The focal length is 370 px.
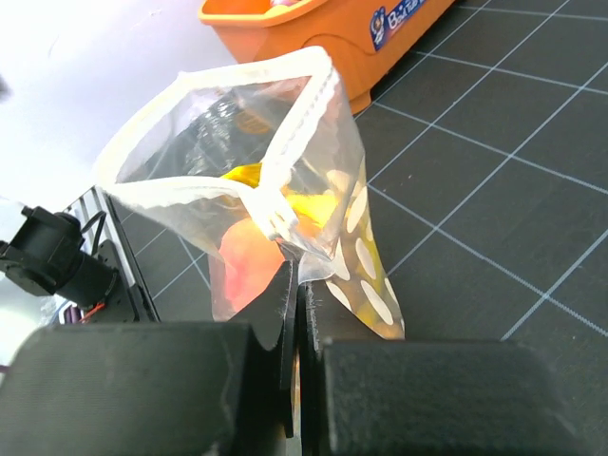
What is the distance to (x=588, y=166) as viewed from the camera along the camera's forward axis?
1.078 ft

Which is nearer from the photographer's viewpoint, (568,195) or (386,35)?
(568,195)

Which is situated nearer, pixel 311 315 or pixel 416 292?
pixel 311 315

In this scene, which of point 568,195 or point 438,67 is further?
point 438,67

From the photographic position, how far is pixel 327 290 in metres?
0.112

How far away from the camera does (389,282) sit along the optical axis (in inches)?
13.68

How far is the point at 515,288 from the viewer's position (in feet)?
0.976

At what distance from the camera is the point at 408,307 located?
327 mm

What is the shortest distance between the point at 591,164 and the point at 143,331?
0.405 metres

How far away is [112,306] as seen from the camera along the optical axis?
1.583 ft

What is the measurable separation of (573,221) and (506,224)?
0.162 ft

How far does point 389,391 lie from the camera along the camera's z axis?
0.031m

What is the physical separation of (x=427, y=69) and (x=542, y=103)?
165 mm

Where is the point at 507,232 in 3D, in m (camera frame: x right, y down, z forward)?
(0.179, 0.004, 0.327)

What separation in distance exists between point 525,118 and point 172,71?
1.998ft

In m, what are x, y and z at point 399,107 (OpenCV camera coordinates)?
(0.122, -0.156, 0.484)

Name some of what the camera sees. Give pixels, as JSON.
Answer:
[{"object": "zipper", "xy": [304, 114]}]

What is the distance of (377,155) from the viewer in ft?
1.481
